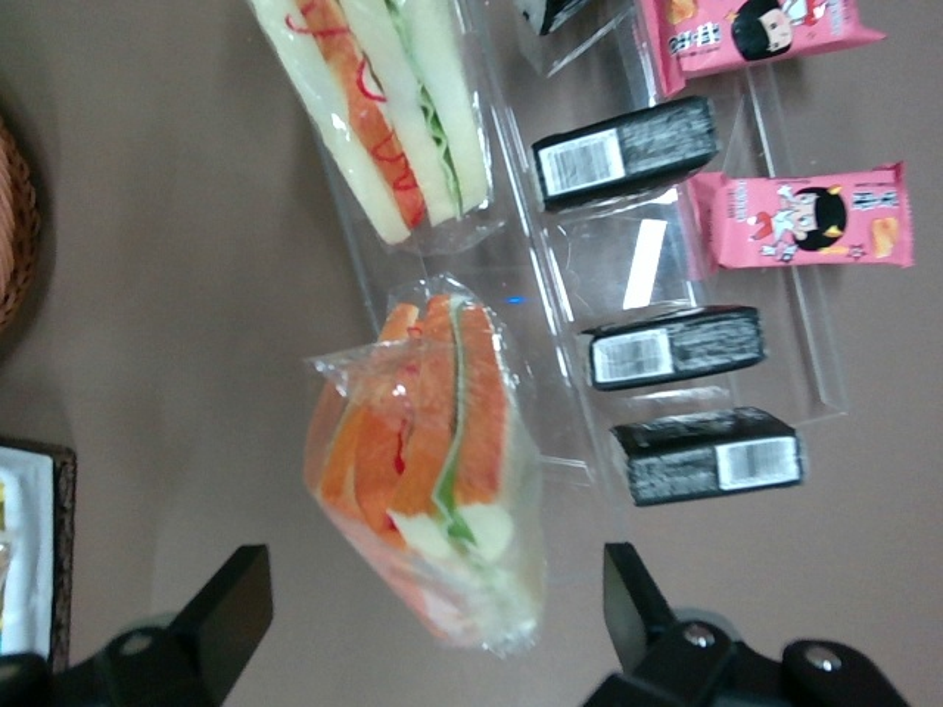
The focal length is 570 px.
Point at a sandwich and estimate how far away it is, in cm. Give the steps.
Position in the image: (374, 69)
Endpoints: (318, 128), (459, 52)
Apparent size = sqrt((459 - 318)^2 + (128 - 52)^2) = 160 px
Actual size: about 5.3 cm
Depth = focal length * actual size / apparent size = 570 * 5.3 / 160 = 18.9 cm
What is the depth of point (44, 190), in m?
0.392
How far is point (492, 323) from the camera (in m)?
0.220
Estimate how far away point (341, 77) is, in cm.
17.6
